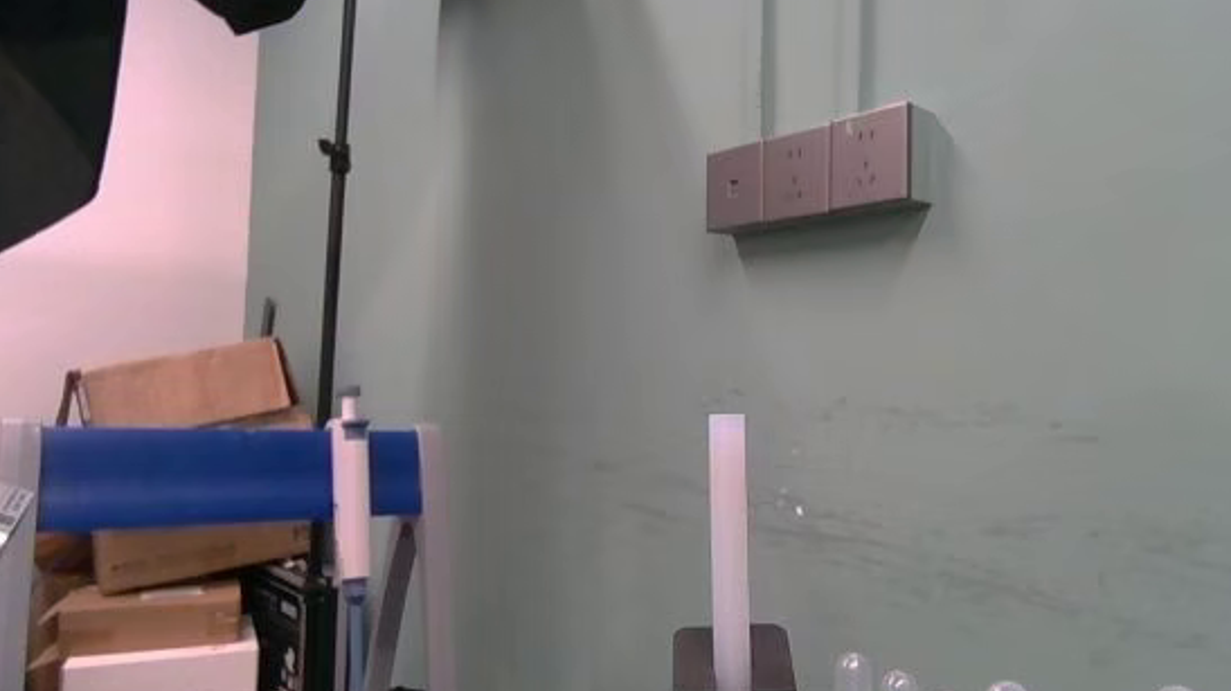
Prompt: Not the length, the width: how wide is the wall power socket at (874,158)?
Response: About 86 millimetres, judging by the image.

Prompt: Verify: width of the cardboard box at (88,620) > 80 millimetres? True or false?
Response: True

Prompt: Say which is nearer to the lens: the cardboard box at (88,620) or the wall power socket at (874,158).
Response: The wall power socket is the nearer one.

